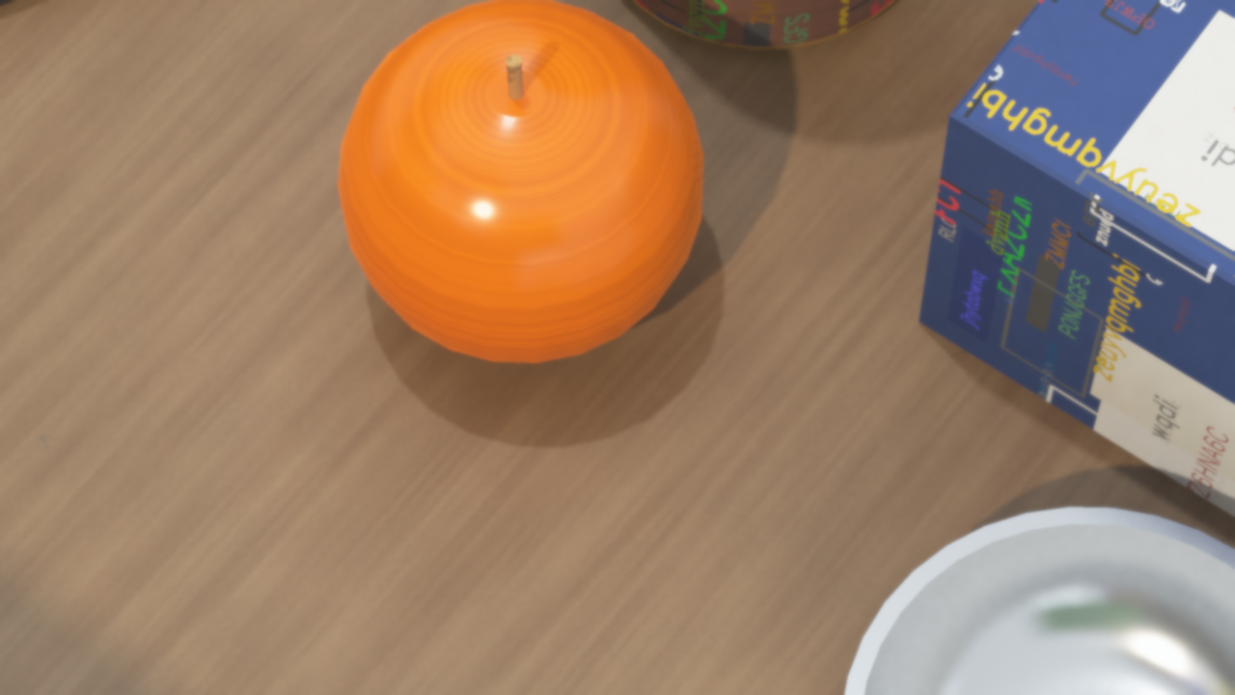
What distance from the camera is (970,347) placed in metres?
0.607

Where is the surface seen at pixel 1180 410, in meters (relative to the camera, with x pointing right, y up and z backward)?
(0.093, -0.010, -0.576)

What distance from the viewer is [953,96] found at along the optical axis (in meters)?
0.633

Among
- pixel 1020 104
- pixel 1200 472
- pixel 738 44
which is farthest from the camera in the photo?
pixel 738 44

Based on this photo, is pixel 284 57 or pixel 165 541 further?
pixel 284 57

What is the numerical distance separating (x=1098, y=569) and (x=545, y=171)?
0.113m

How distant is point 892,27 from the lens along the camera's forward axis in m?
0.640

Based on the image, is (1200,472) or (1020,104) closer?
(1020,104)

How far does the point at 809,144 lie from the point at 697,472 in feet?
0.225

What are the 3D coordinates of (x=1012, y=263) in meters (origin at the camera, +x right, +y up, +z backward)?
(0.065, 0.014, -0.573)

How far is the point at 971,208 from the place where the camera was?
0.567 m

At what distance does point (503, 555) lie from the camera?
59.3cm

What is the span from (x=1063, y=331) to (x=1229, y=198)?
0.050 metres

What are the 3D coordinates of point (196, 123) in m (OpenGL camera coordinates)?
(-0.077, 0.041, -0.632)

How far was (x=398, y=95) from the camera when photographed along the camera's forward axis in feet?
1.882

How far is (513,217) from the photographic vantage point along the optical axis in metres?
0.563

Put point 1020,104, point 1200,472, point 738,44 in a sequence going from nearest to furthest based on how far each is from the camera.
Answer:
1. point 1020,104
2. point 1200,472
3. point 738,44

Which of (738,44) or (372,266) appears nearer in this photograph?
(372,266)

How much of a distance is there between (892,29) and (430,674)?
0.495 ft

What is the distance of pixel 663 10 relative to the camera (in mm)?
632

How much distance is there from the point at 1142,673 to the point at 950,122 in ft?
0.328

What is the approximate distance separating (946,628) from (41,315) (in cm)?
17.0

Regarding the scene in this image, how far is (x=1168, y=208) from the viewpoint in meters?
0.540
